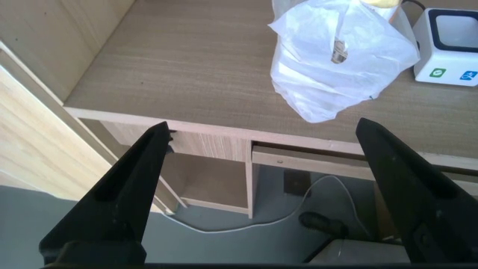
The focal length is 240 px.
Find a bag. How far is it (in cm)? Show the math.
Pixel: (344, 53)
Endpoints: (272, 61), (417, 61)
Apparent size = 417 - 272 = 145 px
Physical size ≈ 18.8 cm
Depth = focal length * physical size / apparent size = 240 * 18.8 / 145 = 31.1 cm
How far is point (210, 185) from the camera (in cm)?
94.9
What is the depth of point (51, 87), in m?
0.390
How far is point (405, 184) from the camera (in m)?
0.090
